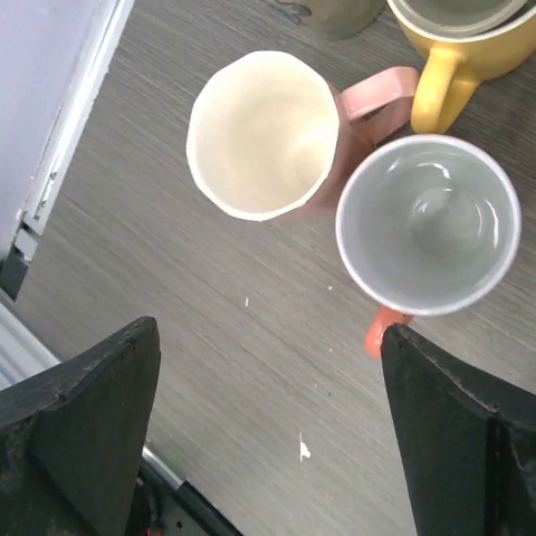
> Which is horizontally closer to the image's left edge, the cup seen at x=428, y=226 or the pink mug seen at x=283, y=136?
the pink mug
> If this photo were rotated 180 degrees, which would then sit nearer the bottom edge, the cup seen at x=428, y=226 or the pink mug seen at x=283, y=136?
the pink mug
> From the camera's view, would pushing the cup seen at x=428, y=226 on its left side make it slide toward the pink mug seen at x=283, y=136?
no
